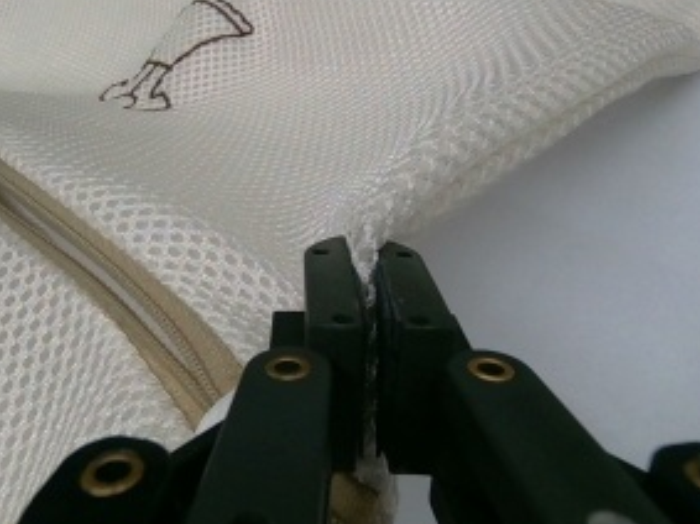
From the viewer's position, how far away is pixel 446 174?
13.2 cm

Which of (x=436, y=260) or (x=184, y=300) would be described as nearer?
(x=184, y=300)

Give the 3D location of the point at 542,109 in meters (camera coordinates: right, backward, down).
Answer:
(0.051, -0.148, -0.041)

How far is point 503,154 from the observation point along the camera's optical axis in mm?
145

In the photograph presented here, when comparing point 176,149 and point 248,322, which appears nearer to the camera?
point 248,322

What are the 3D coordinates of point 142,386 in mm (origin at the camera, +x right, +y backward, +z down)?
(-42, -104, 25)

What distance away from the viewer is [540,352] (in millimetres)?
162

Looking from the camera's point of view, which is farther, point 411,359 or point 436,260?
point 436,260

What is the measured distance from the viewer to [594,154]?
20.7 cm

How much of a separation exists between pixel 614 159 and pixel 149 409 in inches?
7.21

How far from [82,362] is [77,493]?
72 mm

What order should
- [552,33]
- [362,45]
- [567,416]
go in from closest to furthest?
[567,416]
[552,33]
[362,45]

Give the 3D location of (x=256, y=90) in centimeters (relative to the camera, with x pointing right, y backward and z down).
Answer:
(-4.2, -23.6, -7.6)

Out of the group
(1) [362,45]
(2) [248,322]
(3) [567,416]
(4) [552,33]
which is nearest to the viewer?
(3) [567,416]

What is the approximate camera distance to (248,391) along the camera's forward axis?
0.215 ft

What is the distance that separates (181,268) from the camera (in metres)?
0.114

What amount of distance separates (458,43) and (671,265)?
0.108 metres

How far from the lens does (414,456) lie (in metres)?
0.080

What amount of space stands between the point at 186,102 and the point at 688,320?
0.206 metres

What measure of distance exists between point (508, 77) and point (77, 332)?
0.145 m

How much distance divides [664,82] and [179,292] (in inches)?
8.51

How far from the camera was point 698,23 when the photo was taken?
235mm

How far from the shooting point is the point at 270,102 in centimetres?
23.0
